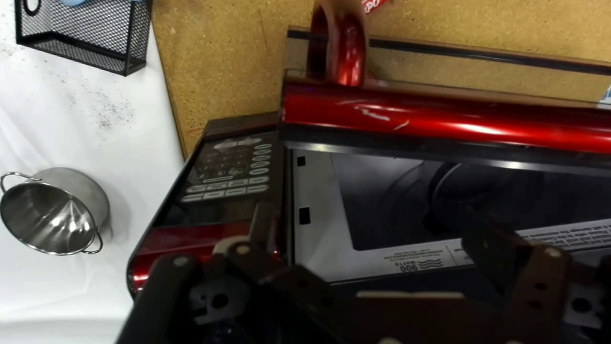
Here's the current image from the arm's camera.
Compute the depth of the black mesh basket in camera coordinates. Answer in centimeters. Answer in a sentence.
The black mesh basket lies at roughly 40.8 cm from the camera.
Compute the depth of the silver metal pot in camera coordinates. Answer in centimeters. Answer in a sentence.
The camera is separated from the silver metal pot by 50.6 cm.
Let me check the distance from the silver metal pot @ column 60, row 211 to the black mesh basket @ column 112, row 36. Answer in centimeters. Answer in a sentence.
The straight-line distance between the silver metal pot @ column 60, row 211 and the black mesh basket @ column 112, row 36 is 26.9 cm.
